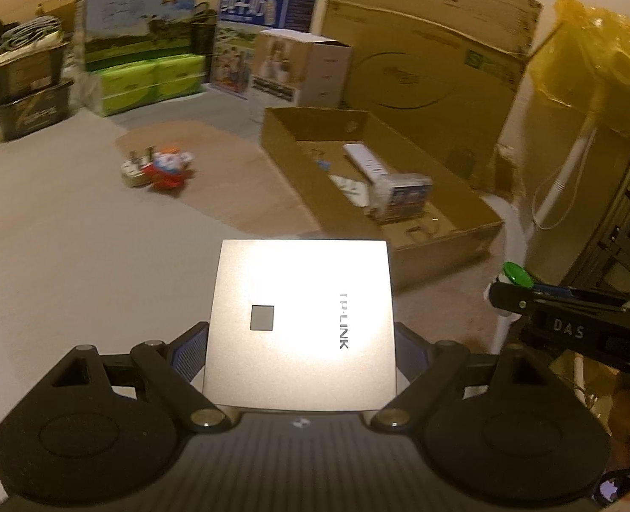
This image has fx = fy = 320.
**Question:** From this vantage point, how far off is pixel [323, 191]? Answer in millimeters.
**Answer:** about 347 millimeters

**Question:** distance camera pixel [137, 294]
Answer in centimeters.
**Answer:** about 25.0 centimeters

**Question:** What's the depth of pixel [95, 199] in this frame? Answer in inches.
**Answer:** about 12.7 inches

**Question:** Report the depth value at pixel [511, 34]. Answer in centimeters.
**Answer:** about 34.2 centimeters

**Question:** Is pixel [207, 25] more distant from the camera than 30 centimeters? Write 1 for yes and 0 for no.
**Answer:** 1

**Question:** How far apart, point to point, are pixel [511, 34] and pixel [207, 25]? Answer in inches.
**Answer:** about 26.9 inches

